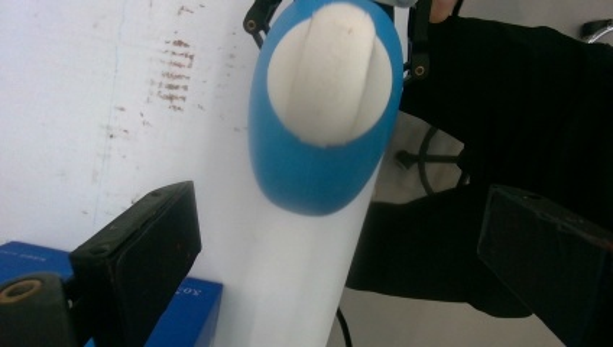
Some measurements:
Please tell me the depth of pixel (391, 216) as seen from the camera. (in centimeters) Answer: 52.1
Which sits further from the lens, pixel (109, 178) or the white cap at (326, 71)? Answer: pixel (109, 178)
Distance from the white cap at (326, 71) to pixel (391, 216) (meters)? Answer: 0.472
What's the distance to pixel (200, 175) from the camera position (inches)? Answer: 13.8
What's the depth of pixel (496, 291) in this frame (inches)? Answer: 17.3
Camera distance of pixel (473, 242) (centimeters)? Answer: 45.5
